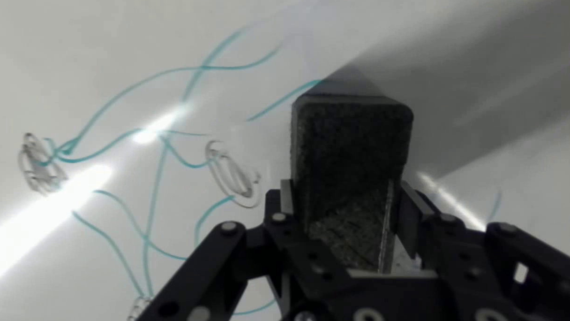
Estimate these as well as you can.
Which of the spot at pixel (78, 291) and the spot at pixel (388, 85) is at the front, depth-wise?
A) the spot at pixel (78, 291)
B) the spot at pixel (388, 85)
B
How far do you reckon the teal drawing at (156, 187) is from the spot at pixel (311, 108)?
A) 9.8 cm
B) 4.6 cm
A
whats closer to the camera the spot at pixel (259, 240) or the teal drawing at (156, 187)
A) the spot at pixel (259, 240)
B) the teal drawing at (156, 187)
A
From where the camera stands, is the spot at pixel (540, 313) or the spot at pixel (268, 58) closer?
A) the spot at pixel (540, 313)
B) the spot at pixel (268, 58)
A
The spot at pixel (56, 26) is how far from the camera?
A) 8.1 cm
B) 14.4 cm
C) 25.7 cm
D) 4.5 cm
B
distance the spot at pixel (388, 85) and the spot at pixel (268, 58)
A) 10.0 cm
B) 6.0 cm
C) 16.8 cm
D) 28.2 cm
B
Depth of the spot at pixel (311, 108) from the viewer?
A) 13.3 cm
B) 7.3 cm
A
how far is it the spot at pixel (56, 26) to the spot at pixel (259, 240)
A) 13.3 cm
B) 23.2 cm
A
